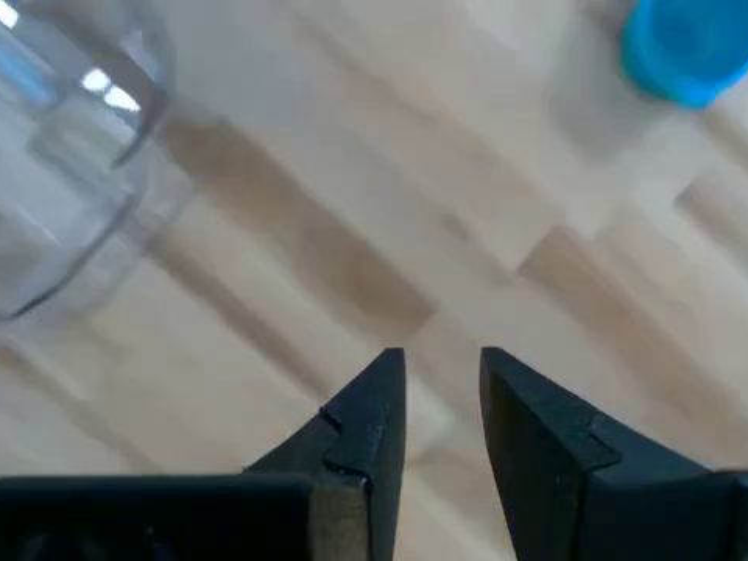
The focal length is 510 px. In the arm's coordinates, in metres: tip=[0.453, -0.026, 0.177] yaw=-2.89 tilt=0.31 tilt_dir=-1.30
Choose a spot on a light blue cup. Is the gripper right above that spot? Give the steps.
Light blue cup: at (694, 39)
Where the gripper would land: (421, 297)
Offset right in the image ≈ 0.144 m
Offset up in the image ≈ 0.141 m
Image right, in the arm's axes = (cos(yaw), sin(yaw)) = (cos(-2.89), sin(-2.89)) = (-0.969, -0.249)
Image up, in the arm's axes = (-sin(yaw), cos(yaw)) = (0.249, -0.969)
Move = offset right * image right + offset up * image up = 0.144 * (-0.969, -0.249) + 0.141 * (0.249, -0.969) = (-0.104, -0.172) m
New position = tip + move = (0.453, -0.026) + (-0.104, -0.172) = (0.349, -0.198) m
Length of the move = sqrt((-0.104)^2 + (-0.172)^2) = 0.201 m
Lined up (within 0.02 m)? 0.201 >= 0.02, so no
